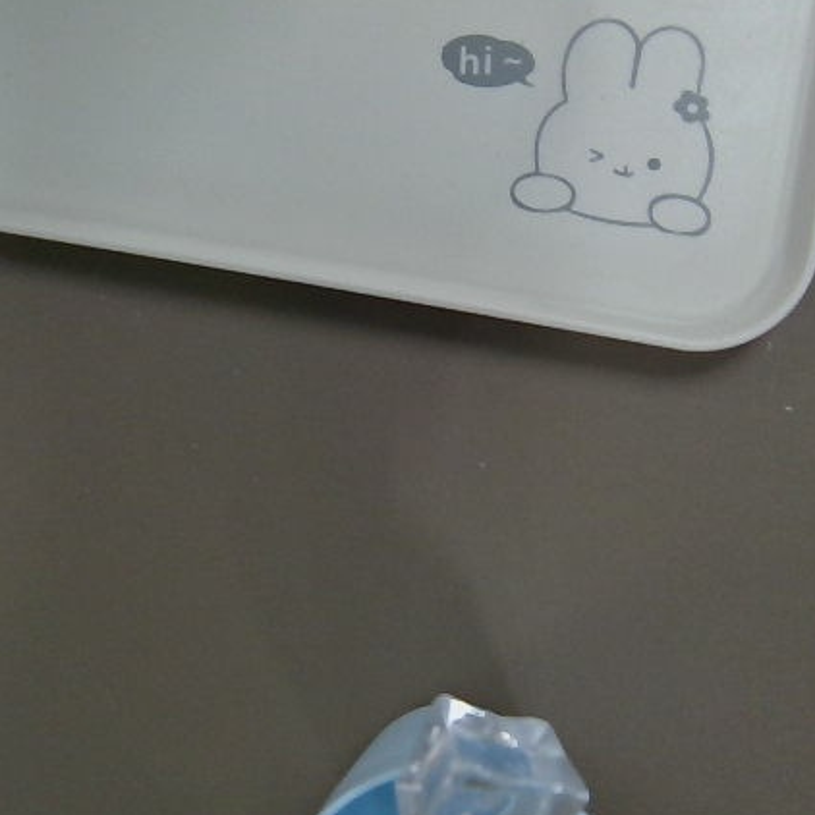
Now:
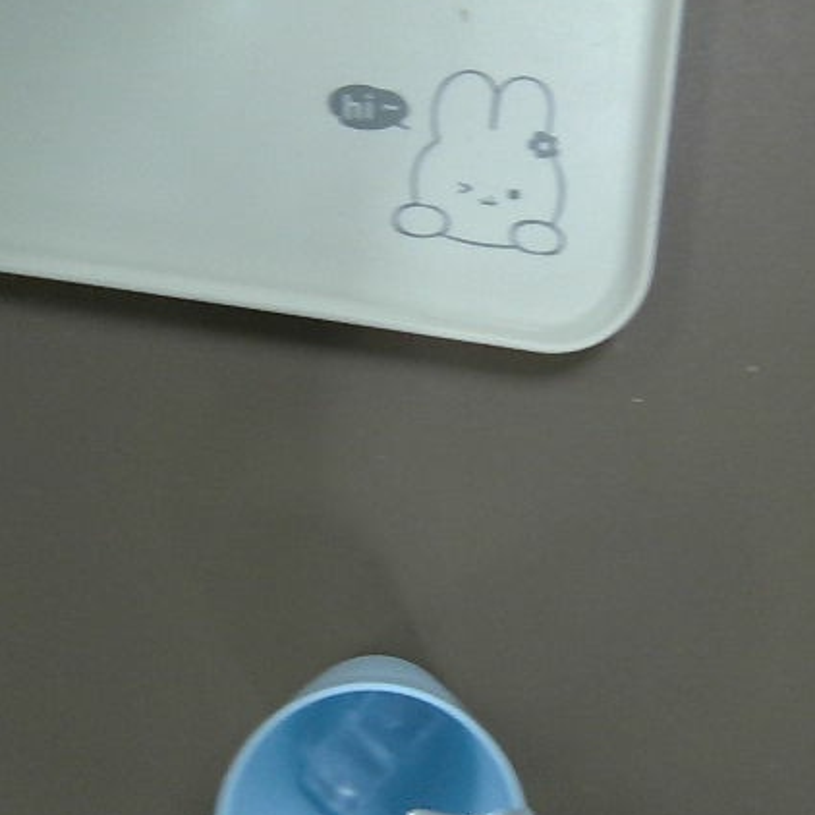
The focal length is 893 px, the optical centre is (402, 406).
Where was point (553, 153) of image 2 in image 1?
[702, 117]
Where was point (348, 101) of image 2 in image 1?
[465, 54]
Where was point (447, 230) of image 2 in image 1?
[572, 205]
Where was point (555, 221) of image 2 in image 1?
[701, 196]
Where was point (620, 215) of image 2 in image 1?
[781, 191]
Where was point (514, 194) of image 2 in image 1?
[654, 163]
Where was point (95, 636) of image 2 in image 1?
[156, 656]
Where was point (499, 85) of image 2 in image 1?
[641, 37]
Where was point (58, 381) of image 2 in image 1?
[124, 366]
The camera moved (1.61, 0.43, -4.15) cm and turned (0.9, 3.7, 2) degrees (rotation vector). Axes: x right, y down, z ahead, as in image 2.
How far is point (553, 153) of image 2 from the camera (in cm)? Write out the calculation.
In image 1: (702, 117)
Lens distortion: small
With the camera's turn undone = (702, 117) rotated by (-0.9, -3.7, -2) degrees = (628, 129)
Shift in x = 628 - 553 = 75 px
Pixels from centre = 628 - 402 = 226 px
Depth = (focal length * move right - pixels from centre * move ahead) / shift = (893 * 1.61 - 226 * (-4.15)) / 75 = (1437.73 - (-937.9)) / 75 = 2375.63 / 75 = 31.7 cm
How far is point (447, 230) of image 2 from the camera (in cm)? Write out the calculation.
In image 1: (572, 205)
Lens distortion: small
With the camera's turn undone = (572, 205) rotated by (-0.9, -3.7, -2) degrees = (506, 217)
Shift in x = 506 - 447 = 59 px
Pixels from centre = 506 - 402 = 104 px
Depth = (focal length * move right - pixels from centre * move ahead) / shift = (893 * 1.61 - 104 * (-4.15)) / 59 = (1437.73 - (-431.6)) / 59 = 1869.33 / 59 = 31.7 cm
